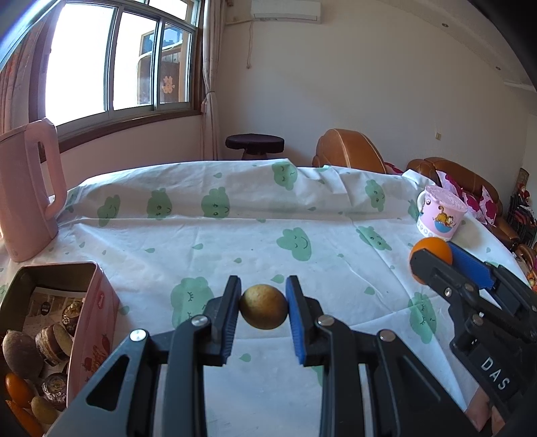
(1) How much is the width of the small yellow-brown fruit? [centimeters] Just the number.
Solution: 2.7
